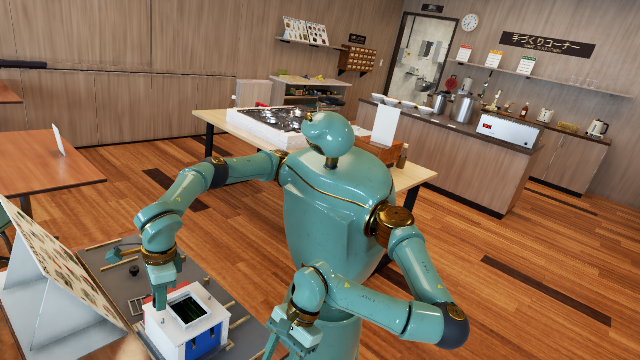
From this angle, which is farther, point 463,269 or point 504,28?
point 504,28

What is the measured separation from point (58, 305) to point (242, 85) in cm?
400.9

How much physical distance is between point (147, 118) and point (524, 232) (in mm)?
4194

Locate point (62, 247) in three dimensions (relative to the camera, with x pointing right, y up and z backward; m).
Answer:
(-0.780, -0.205, -1.058)

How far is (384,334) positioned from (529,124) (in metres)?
2.833

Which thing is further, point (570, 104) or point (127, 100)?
point (570, 104)

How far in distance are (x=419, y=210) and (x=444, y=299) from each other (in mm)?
2985

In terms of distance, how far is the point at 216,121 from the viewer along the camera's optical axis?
268.5cm

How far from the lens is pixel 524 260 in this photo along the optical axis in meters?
3.070

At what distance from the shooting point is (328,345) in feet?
4.246

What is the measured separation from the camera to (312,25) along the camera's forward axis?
5.038 metres

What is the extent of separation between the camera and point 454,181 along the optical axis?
4.009m

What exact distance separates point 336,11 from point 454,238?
13.023 feet

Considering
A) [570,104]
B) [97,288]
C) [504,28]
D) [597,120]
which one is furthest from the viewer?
[504,28]

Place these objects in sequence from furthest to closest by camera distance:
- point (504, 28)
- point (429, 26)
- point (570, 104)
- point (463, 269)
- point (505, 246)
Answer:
point (429, 26), point (504, 28), point (570, 104), point (505, 246), point (463, 269)

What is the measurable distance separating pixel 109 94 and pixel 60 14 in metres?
0.756

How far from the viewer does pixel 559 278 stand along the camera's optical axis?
114.22 inches

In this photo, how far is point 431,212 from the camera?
11.924ft

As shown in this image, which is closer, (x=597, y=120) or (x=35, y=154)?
(x=35, y=154)

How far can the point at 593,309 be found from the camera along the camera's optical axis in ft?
8.488

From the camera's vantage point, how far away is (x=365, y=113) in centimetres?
459.8

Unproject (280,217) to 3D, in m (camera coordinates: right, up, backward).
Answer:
(-0.336, -0.319, -2.968)

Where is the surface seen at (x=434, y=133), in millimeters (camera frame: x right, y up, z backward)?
(1329, 540, -4054)
